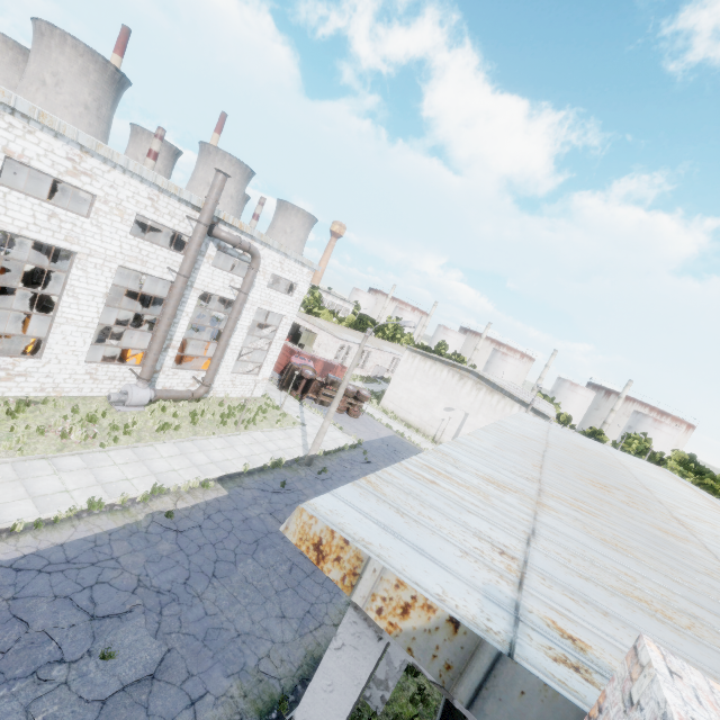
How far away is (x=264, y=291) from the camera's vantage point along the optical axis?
968 inches

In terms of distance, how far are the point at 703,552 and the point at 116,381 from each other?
2281cm

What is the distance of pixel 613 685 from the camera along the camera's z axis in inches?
68.7

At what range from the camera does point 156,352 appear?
742 inches

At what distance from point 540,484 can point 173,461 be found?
15.6 m

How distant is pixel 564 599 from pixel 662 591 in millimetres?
1710

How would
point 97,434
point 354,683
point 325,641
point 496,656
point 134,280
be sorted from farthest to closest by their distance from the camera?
point 134,280 → point 97,434 → point 325,641 → point 354,683 → point 496,656

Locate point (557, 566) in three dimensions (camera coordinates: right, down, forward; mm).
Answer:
(1832, 1915, 3340)

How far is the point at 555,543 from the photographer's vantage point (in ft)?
12.6

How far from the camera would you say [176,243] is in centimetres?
3575

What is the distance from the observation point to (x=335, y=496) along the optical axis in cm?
313

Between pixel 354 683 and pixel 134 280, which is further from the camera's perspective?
pixel 134 280

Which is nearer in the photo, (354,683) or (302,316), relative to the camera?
(354,683)

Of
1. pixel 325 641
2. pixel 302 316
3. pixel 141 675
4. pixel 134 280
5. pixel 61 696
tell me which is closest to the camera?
pixel 61 696

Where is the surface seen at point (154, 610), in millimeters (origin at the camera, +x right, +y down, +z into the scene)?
(-5650, 6888, 9906)

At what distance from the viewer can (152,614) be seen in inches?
385

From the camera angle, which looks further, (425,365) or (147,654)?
(425,365)

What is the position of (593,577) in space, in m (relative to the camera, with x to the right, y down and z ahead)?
(2.19, 2.04, 3.38)

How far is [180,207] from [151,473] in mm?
12595

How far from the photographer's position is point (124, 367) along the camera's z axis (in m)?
19.1

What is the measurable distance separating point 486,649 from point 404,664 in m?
9.99

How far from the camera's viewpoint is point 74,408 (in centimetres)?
1644

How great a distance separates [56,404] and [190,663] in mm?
13073
